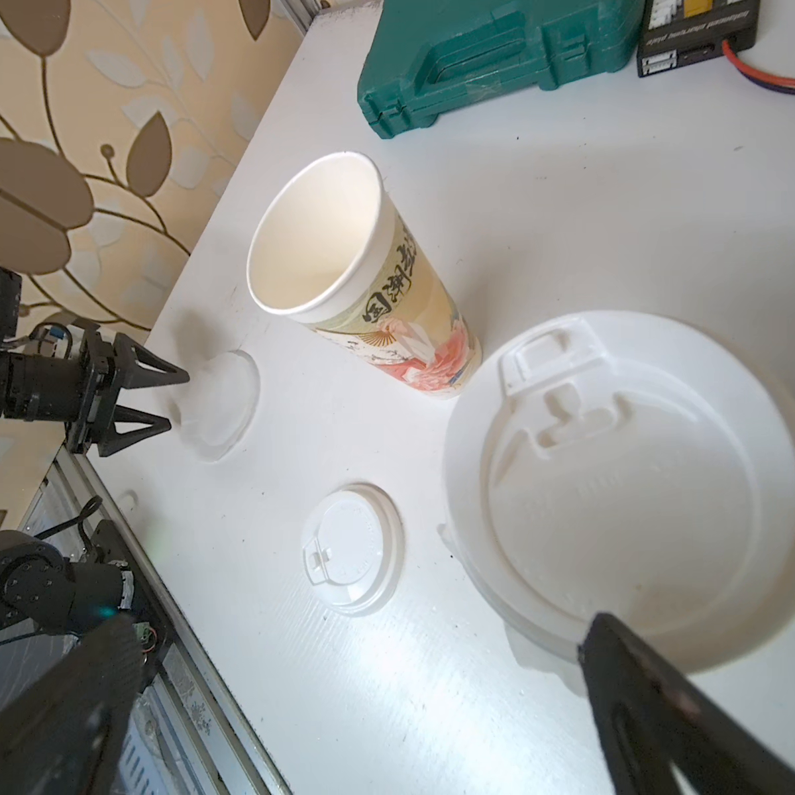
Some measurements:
The lid near x=636, y=501: does the gripper go up or down in its camera picture to point straight at it?
up
distance left right from fingers to the lid near x=636, y=501 (meters)?
0.068 to the right
The lid near x=636, y=501 is how far from the camera (meters)?
0.108
To point the jaws dead-on at the cup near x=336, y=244, how much should they move horizontally and vertically in the gripper's own frame (meters)?
0.011 to the left, then 0.045 up
How far is the cup beyond where the jaws currently end, along the gripper axis (meters)?
0.192
